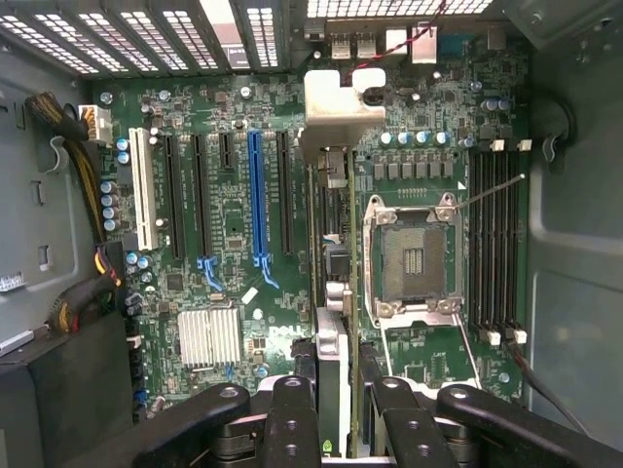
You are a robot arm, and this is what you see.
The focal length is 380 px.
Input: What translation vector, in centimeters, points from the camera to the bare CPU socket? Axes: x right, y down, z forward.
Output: (7.9, 1.5, 29.3)
